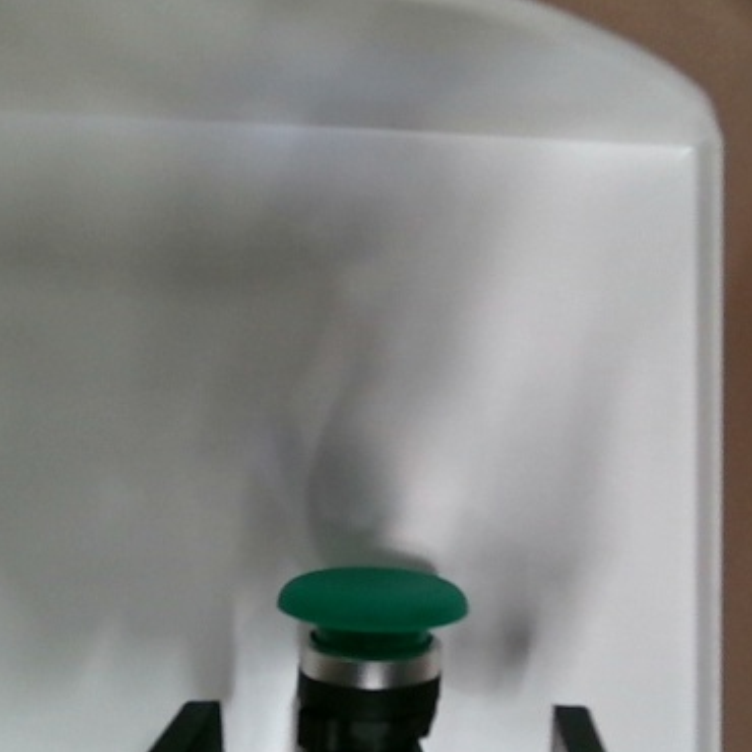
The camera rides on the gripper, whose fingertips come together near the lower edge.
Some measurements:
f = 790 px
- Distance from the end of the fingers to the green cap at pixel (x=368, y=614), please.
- I estimate 1.2in.
